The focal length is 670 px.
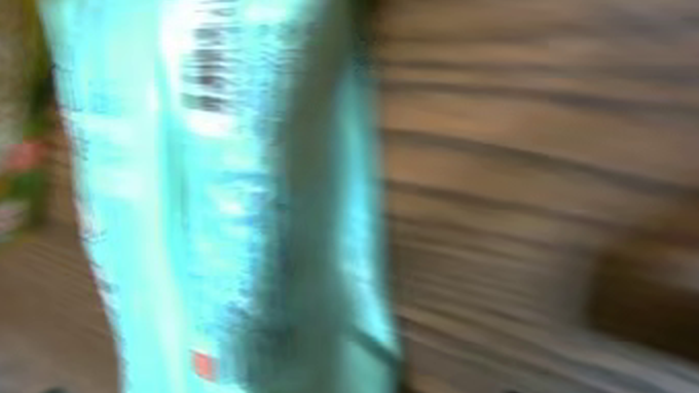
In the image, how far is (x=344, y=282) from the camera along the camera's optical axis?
0.422ft

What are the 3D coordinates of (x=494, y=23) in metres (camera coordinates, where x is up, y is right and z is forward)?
(0.026, 0.021, 0.101)

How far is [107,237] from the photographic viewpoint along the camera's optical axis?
0.139m

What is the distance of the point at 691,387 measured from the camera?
4.04 inches

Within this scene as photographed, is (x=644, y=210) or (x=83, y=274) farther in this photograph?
(x=83, y=274)

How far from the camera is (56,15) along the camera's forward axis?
13.3 centimetres

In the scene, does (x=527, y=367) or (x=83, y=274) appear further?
(x=83, y=274)

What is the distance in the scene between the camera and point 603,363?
0.362 feet

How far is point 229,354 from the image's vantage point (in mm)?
117

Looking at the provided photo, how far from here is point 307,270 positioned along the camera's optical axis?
120 millimetres

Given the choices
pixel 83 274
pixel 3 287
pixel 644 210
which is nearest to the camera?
pixel 644 210

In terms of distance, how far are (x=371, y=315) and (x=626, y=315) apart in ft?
0.152

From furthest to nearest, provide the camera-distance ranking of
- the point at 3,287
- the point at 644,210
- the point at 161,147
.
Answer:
the point at 3,287 > the point at 161,147 > the point at 644,210

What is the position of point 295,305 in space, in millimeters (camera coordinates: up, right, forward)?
(-20, -10, 120)

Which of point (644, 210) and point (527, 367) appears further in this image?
point (527, 367)

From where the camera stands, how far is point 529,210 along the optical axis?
109 mm

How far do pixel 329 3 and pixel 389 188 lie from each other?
3.7cm

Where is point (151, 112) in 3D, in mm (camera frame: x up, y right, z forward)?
(15, -36, 117)

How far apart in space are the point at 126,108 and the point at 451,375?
0.080 metres

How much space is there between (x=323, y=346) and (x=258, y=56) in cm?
5.7

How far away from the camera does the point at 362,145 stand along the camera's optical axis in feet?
0.399

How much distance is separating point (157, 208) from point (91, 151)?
0.89 inches

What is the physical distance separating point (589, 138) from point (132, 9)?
0.078 metres
